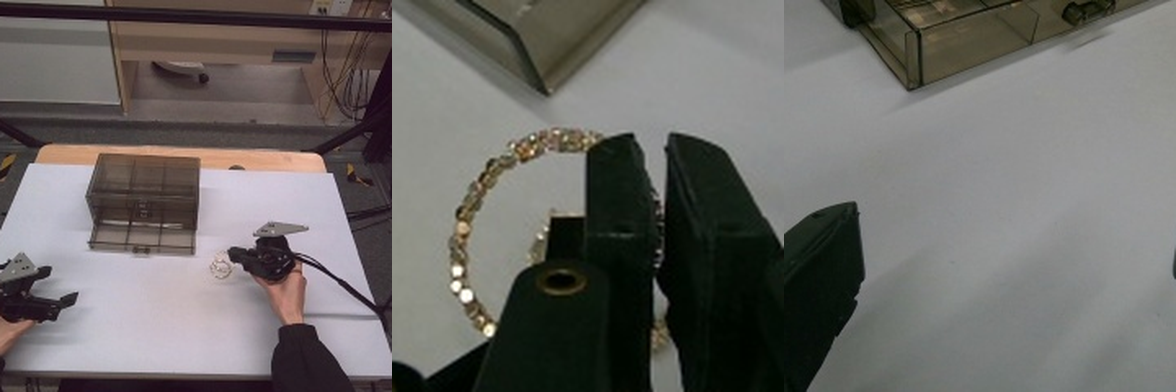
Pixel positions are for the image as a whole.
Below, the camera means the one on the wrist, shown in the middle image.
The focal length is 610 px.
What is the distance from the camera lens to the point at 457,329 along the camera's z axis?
0.517 feet

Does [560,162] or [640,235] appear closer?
[640,235]

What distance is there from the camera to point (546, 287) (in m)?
0.071

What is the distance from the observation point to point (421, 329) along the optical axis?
160mm

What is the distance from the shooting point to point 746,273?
0.075 m

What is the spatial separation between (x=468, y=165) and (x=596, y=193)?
0.105 metres

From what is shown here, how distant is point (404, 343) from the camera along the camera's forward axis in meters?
0.159

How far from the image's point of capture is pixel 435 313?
162 millimetres

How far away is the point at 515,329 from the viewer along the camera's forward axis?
0.064 meters

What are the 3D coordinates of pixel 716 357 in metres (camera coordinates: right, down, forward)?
(0.016, 0.020, 0.078)

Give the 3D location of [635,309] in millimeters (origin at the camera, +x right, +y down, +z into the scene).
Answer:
(6, 14, 78)

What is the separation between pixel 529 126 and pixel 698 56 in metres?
0.057

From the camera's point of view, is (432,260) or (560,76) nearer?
(432,260)

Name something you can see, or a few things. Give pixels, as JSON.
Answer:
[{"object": "gold beaded bracelet", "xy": [477, 215]}]

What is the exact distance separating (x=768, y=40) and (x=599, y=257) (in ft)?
0.436

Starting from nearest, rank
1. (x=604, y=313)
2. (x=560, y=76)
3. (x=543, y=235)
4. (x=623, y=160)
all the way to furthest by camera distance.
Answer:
1. (x=604, y=313)
2. (x=623, y=160)
3. (x=543, y=235)
4. (x=560, y=76)

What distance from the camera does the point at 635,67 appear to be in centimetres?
19.0

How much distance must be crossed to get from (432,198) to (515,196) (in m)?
0.026
